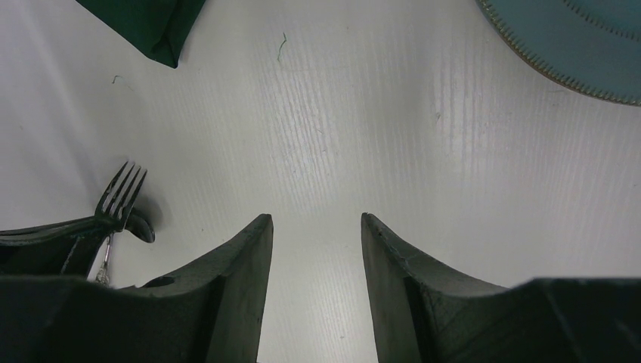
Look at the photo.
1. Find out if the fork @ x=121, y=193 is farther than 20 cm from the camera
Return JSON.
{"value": true}
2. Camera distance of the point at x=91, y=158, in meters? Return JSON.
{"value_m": 0.284}
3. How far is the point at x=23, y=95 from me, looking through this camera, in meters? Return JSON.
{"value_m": 0.271}
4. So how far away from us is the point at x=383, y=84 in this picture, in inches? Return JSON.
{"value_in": 7.8}
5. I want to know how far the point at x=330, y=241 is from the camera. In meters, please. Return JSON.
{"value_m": 0.259}
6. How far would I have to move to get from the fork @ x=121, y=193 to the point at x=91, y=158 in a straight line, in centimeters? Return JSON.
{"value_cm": 4.2}
